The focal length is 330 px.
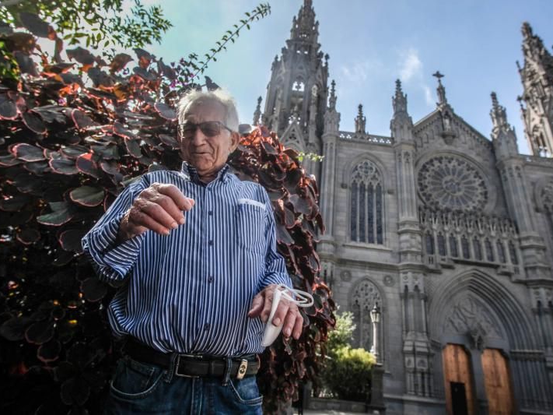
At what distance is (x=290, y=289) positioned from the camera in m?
1.26

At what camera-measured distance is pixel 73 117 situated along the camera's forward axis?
1533mm

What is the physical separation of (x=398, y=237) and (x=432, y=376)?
6.23m

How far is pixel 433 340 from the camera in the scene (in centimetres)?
1447

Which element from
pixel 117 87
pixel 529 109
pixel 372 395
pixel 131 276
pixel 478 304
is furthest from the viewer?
pixel 529 109

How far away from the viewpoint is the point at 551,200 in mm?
18727

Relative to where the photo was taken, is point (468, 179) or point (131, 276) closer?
point (131, 276)

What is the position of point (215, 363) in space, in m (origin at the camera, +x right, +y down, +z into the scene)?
(-0.22, 0.56, 1.18)

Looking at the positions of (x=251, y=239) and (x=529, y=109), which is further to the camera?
(x=529, y=109)

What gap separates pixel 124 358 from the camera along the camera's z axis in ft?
4.11

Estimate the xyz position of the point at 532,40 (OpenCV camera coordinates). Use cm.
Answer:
(2308, -1502, 2943)

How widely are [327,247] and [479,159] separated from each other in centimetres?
1192

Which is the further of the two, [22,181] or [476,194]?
[476,194]

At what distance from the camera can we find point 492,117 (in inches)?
818

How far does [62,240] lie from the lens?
1285 millimetres

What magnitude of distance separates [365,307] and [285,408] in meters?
13.2

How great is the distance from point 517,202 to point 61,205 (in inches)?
853

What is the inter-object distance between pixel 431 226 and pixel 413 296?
423 cm

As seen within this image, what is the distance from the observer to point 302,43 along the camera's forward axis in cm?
2593

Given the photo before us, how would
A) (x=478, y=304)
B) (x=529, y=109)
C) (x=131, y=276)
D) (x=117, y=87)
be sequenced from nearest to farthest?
1. (x=131, y=276)
2. (x=117, y=87)
3. (x=478, y=304)
4. (x=529, y=109)

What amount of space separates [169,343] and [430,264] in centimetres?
1678

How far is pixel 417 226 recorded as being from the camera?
16211 millimetres

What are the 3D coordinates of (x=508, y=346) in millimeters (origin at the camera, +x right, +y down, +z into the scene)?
(10822, 6497, 15246)
